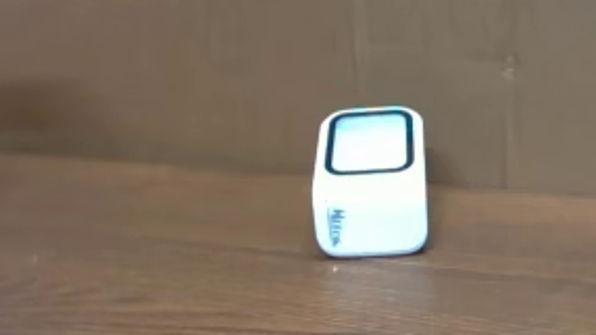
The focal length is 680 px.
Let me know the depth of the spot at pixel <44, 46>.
0.878 meters

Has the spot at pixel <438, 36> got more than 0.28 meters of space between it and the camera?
Yes

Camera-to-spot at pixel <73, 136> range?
0.913 meters

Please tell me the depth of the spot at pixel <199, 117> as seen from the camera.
0.794 meters

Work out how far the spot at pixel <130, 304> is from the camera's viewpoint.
0.520 meters

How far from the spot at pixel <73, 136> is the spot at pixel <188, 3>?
0.275 meters

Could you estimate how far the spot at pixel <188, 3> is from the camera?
0.743 meters

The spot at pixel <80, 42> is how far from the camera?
0.846 meters

